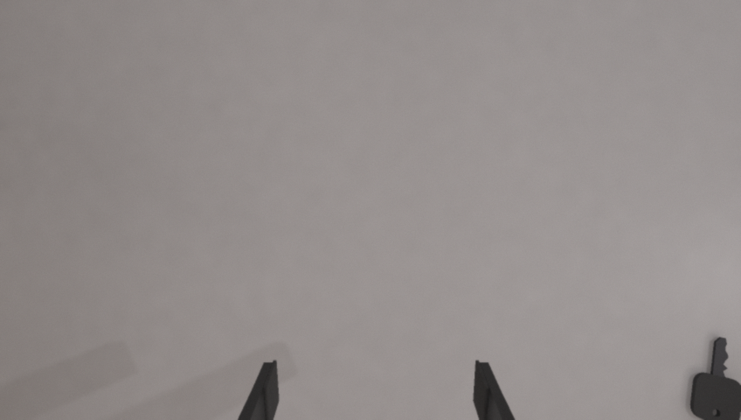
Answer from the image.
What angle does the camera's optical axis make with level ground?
About 81 deg
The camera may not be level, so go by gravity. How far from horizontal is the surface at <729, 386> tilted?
About 0 deg
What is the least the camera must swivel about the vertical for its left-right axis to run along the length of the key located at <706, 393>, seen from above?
About 78 deg
